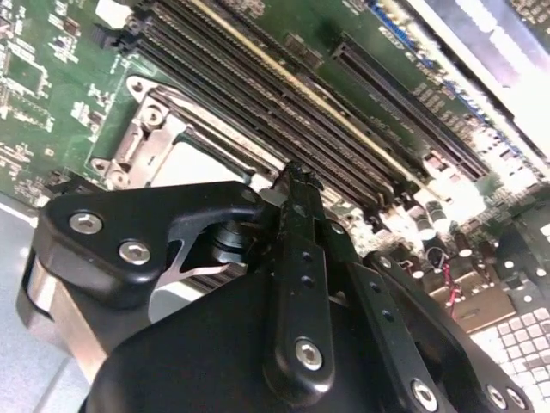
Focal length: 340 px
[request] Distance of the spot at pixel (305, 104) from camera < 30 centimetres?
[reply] yes
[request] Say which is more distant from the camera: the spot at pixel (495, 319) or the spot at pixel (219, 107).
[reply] the spot at pixel (495, 319)
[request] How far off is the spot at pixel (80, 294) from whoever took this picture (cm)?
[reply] 6.8 centimetres
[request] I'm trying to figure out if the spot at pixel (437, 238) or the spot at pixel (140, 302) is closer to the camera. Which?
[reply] the spot at pixel (140, 302)
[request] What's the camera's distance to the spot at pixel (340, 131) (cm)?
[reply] 15.4 centimetres
